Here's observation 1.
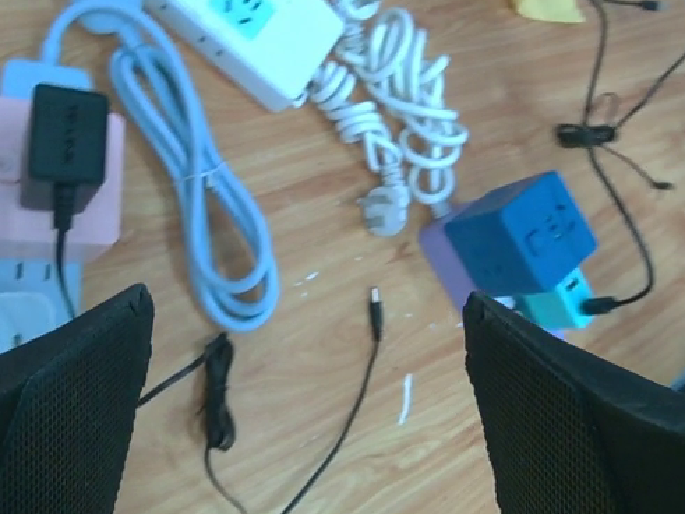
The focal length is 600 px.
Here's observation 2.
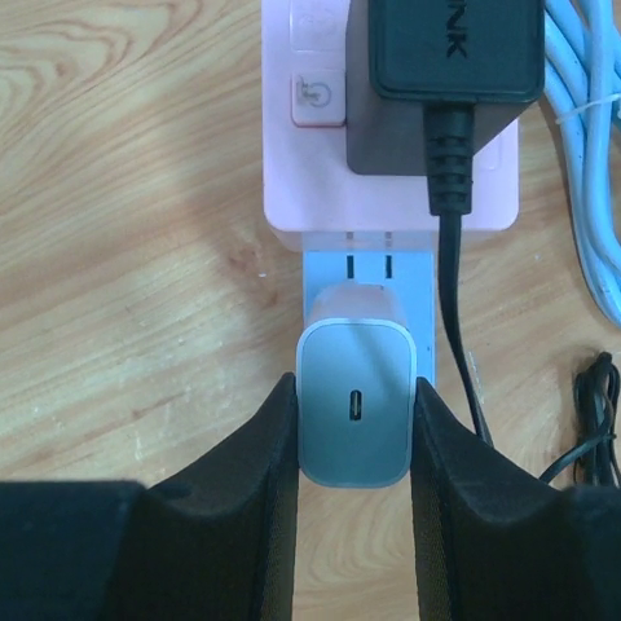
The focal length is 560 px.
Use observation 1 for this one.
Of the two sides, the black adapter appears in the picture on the left.
